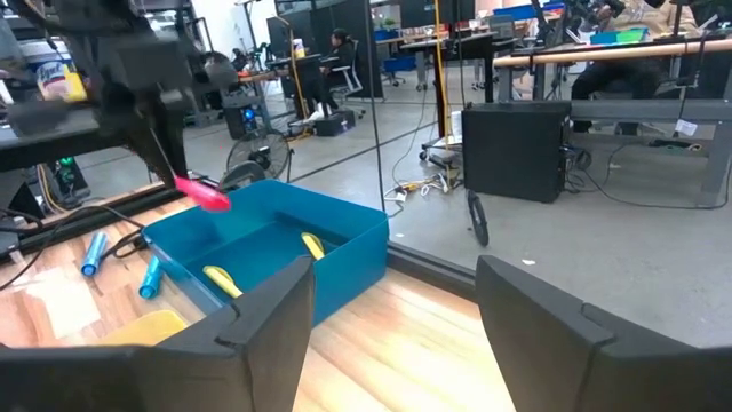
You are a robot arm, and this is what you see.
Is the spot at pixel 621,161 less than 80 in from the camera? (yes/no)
No
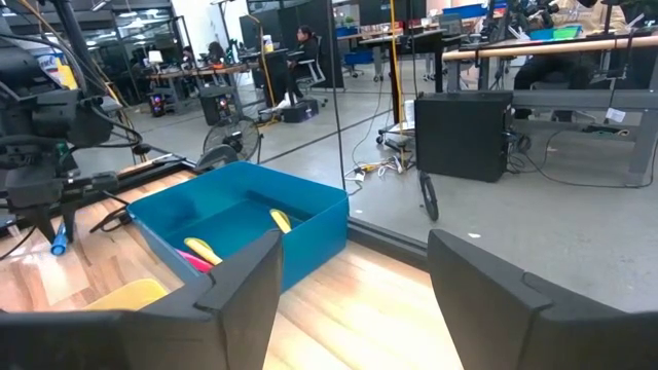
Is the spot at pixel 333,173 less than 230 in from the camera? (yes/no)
Yes
